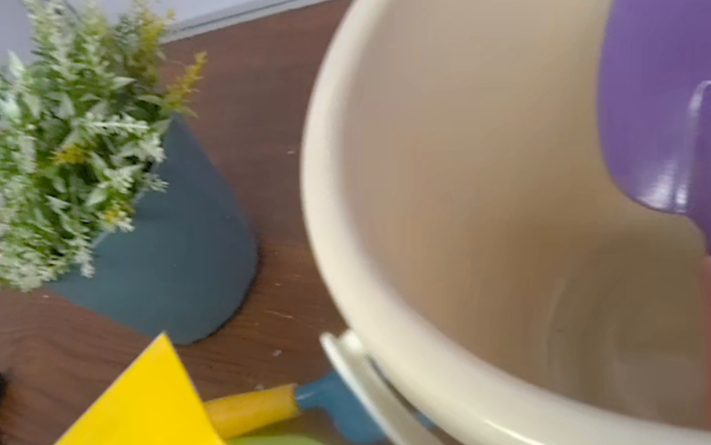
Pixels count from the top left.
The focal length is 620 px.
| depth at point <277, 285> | 43 centimetres. |
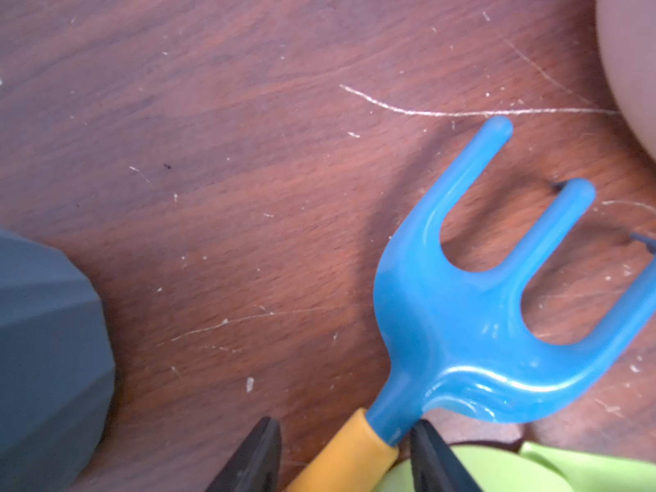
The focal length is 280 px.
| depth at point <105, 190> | 12 centimetres. |
